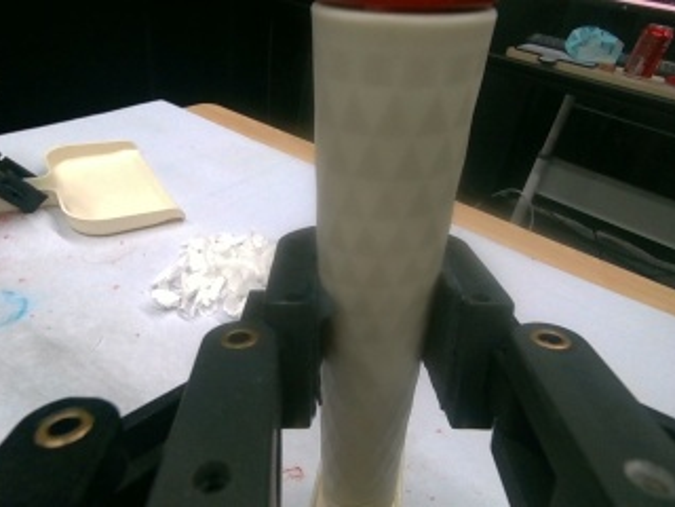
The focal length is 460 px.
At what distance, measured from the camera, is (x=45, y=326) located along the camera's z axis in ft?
1.051

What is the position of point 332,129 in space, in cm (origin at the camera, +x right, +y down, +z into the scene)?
(-0.1, -1.9, 7.1)

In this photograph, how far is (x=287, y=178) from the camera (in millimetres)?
563

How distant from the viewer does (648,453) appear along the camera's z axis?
0.166ft

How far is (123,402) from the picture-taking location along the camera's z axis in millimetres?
280

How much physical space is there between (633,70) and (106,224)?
122.5cm

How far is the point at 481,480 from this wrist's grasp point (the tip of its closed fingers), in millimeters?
223

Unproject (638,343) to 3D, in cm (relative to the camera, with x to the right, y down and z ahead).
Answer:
(25.9, 7.8, 39.8)

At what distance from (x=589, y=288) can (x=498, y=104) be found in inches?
57.59

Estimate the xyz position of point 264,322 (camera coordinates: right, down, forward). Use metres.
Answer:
(-0.012, 0.011, 0.077)

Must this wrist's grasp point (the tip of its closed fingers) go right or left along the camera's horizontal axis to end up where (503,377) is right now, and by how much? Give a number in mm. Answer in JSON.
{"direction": "right", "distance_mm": 20}

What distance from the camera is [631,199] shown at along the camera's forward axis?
5.031ft

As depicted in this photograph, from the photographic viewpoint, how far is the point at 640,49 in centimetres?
108.1

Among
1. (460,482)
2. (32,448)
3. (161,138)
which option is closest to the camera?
(32,448)

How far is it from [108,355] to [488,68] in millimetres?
1130

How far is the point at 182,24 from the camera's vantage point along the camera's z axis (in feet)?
4.837

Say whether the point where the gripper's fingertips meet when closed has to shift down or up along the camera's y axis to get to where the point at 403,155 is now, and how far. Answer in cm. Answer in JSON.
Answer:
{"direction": "up", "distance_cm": 2.1}

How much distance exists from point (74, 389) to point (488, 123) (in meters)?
1.797

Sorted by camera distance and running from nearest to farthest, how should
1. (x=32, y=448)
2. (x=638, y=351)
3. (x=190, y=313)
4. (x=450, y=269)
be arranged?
(x=32, y=448) < (x=450, y=269) < (x=190, y=313) < (x=638, y=351)

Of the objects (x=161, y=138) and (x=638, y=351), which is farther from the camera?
(x=161, y=138)

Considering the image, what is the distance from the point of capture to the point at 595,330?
0.404 m

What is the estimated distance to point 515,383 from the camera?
0.226 ft

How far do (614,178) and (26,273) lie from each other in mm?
1689

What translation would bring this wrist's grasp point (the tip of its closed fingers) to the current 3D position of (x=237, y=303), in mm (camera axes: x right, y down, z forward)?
(-88, 33, 255)

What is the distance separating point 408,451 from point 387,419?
0.671ft

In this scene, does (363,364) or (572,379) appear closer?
(572,379)

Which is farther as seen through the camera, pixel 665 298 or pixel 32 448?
pixel 665 298
